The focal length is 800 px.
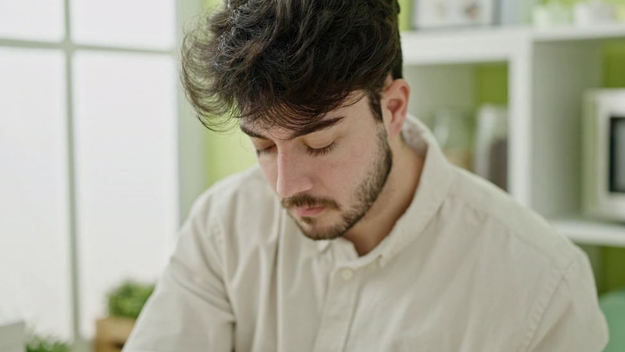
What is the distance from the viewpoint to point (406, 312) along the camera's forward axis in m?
1.23

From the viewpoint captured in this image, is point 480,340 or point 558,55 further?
point 558,55

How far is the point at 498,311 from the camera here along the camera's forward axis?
3.93ft

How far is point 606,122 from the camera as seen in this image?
75.3 inches

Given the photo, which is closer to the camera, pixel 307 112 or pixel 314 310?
pixel 307 112

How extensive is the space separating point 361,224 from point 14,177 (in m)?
1.09

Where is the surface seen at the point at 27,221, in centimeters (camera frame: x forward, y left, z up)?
(207, 72, -11)

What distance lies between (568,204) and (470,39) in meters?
0.52

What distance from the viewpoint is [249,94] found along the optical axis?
1.04 meters

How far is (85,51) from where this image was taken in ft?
7.12

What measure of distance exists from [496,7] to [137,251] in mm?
1239

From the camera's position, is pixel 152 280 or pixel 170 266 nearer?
pixel 170 266

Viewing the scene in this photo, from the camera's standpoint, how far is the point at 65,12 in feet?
6.88

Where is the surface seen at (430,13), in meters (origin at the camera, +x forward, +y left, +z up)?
(2.23, -0.33, 0.45)

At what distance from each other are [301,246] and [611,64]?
130cm

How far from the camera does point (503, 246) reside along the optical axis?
1243mm

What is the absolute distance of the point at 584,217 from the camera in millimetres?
2075

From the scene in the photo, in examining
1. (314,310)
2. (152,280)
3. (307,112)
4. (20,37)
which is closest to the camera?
(307,112)

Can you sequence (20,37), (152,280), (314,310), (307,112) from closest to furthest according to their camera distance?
(307,112)
(314,310)
(20,37)
(152,280)

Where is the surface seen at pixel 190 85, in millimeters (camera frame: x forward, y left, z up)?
(1150, 174, 128)

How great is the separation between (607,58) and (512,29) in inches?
16.7

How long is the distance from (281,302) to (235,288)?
9 cm

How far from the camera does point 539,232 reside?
4.14 ft
